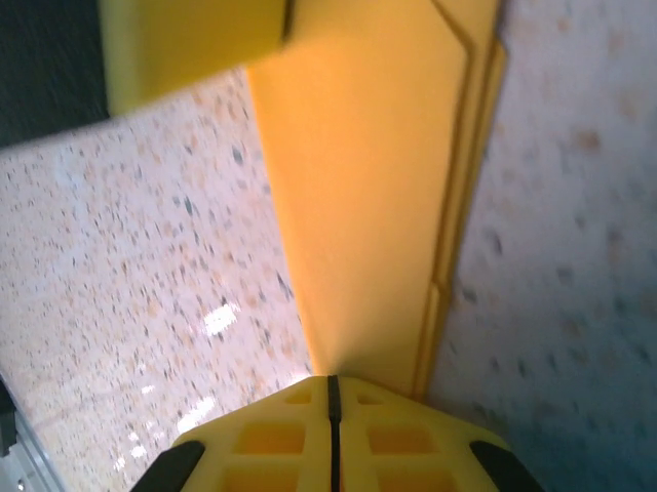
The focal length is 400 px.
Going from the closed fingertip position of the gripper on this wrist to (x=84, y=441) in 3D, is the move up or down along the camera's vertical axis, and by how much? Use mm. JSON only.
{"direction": "down", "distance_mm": 73}

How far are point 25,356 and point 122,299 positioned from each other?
0.168 m

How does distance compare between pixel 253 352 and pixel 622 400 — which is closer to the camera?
pixel 622 400

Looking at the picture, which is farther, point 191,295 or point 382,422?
point 191,295

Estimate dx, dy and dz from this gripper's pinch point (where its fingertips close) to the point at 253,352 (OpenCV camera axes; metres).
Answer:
(-0.023, -0.006, 0.019)

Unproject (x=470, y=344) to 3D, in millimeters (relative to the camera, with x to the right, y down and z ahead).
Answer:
(26, 17, 73)

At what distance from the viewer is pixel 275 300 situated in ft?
0.335

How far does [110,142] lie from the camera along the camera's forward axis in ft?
0.446

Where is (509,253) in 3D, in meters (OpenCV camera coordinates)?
(0.029, 0.001, 0.065)

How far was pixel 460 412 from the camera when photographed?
0.077 m

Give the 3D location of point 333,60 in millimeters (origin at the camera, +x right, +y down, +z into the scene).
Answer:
(1, -36, 76)

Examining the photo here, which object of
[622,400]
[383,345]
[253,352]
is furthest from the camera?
[253,352]

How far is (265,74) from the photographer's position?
87mm

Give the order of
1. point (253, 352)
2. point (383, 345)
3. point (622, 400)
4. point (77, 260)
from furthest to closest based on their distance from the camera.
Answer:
point (77, 260), point (253, 352), point (383, 345), point (622, 400)

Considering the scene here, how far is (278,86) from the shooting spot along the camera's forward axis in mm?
86

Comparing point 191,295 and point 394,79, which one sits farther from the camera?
point 191,295

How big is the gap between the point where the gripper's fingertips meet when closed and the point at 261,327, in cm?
2.8

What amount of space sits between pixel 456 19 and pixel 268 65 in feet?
0.135

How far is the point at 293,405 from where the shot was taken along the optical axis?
0.076 metres

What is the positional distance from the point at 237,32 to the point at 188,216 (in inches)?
2.42

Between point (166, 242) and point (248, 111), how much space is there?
0.183 ft

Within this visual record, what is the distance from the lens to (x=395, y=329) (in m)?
0.079

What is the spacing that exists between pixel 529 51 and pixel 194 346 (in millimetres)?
120

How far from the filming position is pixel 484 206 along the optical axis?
0.218ft

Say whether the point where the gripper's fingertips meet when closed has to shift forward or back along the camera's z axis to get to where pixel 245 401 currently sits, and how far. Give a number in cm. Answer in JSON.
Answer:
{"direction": "forward", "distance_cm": 2.6}

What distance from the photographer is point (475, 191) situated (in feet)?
0.219
